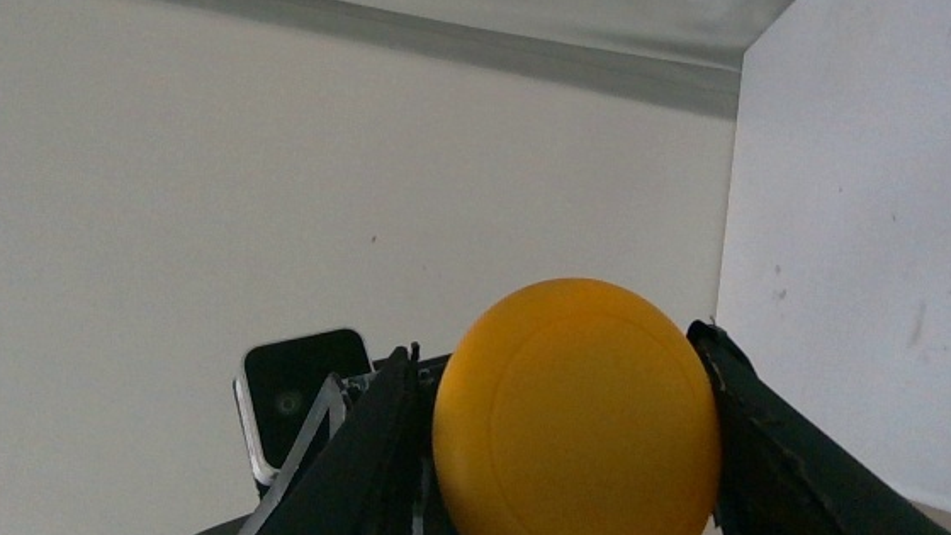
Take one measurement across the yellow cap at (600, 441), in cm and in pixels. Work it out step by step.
True size ≈ 3.6 cm
Edge pixels: (433, 441), (719, 441)
Apparent size = 719 − 433 = 286 px
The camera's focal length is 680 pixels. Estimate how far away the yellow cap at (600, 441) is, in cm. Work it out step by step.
Depth = focal length × true size ÷ apparent size = 680 × 3.6 ÷ 286 = 8.6 cm
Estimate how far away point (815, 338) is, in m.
0.576
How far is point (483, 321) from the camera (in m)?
0.090
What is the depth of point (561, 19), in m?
0.820
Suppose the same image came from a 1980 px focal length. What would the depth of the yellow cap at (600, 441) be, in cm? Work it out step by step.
Depth = focal length × true size ÷ apparent size = 1980 × 3.6 ÷ 286 = 24.9 cm
